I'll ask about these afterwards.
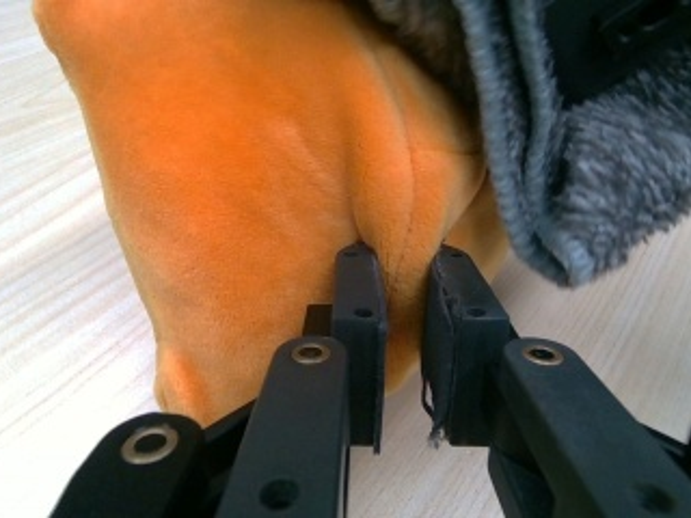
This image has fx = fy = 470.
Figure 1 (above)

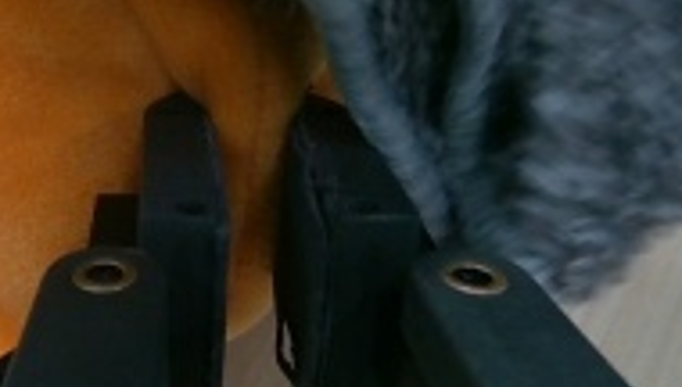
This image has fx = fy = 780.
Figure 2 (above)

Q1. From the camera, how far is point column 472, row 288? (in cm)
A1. around 7.4 cm

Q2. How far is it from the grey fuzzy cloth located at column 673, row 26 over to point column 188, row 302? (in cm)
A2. around 5.8 cm

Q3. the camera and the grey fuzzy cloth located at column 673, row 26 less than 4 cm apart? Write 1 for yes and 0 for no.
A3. 0

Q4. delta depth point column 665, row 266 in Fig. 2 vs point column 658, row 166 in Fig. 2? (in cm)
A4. around 9.3 cm

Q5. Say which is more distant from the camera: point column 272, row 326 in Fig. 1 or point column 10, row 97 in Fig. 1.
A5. point column 10, row 97 in Fig. 1

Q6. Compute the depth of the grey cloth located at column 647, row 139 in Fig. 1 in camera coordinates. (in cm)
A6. around 9.2 cm

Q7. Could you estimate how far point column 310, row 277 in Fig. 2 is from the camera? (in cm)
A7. around 8.2 cm

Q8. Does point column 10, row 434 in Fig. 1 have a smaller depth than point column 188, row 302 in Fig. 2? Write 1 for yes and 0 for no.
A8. 0

